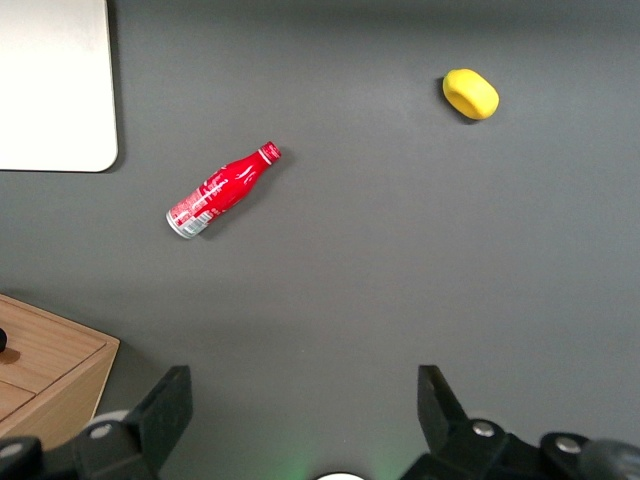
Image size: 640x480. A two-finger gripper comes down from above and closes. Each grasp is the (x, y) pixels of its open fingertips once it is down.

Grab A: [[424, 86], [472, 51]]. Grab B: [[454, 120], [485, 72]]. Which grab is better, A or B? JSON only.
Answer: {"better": "B", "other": "slips"}

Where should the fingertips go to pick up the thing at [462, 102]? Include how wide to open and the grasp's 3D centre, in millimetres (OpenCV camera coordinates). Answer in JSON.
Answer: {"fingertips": [[465, 65], [469, 126]], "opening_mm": 86, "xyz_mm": [208, -209, 556]}

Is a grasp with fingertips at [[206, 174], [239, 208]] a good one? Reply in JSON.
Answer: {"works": true}

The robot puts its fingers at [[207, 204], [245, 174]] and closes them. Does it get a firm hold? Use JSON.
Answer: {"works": false, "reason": "too_narrow"}

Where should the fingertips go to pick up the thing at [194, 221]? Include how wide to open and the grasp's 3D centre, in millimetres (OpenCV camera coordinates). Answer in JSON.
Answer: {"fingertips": [[210, 169], [241, 208]], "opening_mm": 74, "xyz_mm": [-147, -77, 576]}

